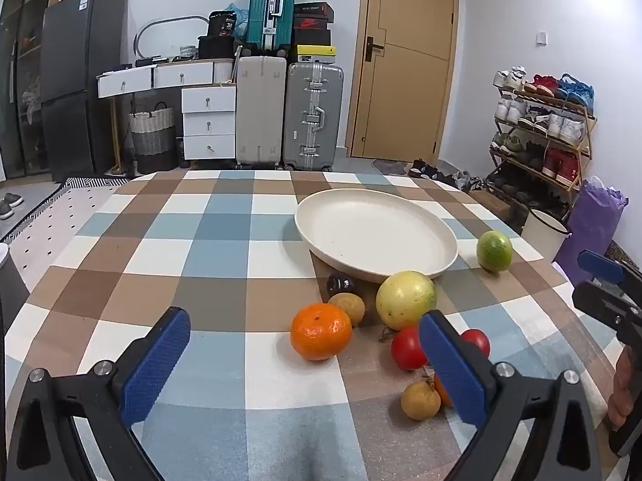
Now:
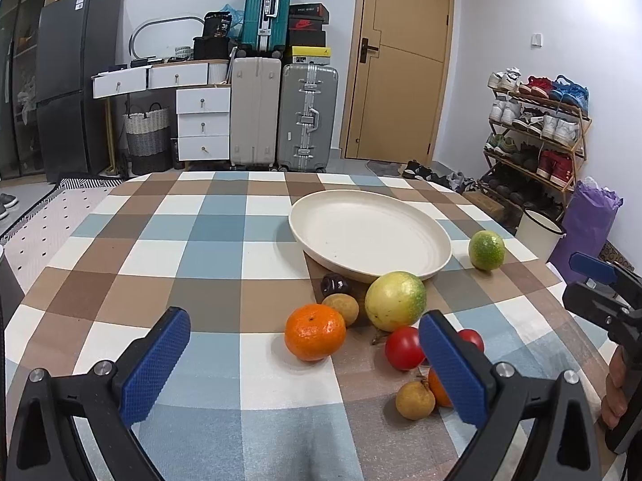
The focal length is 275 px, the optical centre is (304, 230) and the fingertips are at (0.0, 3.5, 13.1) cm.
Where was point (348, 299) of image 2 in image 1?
[354, 299]
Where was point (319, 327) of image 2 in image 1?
[325, 326]
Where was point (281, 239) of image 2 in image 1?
[287, 238]
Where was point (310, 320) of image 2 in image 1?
[316, 320]
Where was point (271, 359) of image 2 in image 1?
[276, 359]
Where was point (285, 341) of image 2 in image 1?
[291, 340]
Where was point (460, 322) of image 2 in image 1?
[466, 322]
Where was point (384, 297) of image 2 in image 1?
[398, 295]
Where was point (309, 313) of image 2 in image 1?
[314, 312]
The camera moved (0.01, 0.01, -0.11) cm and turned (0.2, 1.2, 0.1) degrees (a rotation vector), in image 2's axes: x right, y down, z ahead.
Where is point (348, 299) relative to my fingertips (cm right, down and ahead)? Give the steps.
Match in image 1: (354, 299)
Lens distortion: small
Without the rotation = (354, 299) rotated by (-0.2, -1.2, -0.1) degrees = (348, 300)
Parallax in y = 300 − 299 = 1 px, too small to triangulate
Depth by eye ≈ 24.1 cm
Right of the camera ≈ 4.0 cm
Down from the camera ≈ 6.3 cm
Offset = (right, down, depth) − fingertips = (4.0, 6.3, 24.1) − (0.0, 3.5, 13.1) = (4.0, 2.8, 11.0) cm
Between the fingers? no
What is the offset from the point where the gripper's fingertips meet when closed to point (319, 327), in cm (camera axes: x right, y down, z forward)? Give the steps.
Match in image 1: (325, 326)
Lens distortion: small
Without the rotation = (325, 326) rotated by (-0.2, -1.2, -0.1) degrees = (319, 327)
Parallax in x = 319 − 319 = 0 px, too small to triangulate
Depth by eye ≈ 19.7 cm
Right of the camera ≈ 1.1 cm
Down from the camera ≈ 7.3 cm
Offset = (right, down, depth) − fingertips = (1.1, 7.3, 19.7) − (0.0, 3.5, 13.1) = (1.1, 3.8, 6.6) cm
Between the fingers? no
